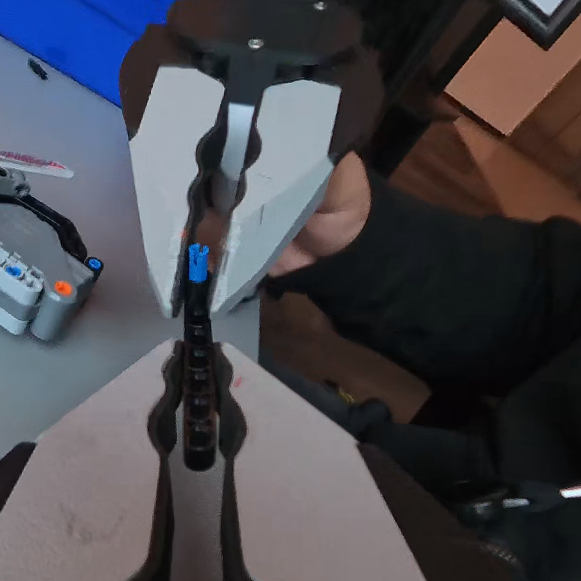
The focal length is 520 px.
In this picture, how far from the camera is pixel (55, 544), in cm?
Its depth is about 6.5 cm.

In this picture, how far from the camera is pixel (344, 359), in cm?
Roughly 155.4 cm.

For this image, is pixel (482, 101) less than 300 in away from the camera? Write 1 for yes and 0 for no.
1

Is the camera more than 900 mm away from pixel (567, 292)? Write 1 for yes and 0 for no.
0

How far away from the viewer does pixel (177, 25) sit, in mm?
Roughly 208 mm.

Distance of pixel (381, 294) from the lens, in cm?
37.5 cm, roughly.

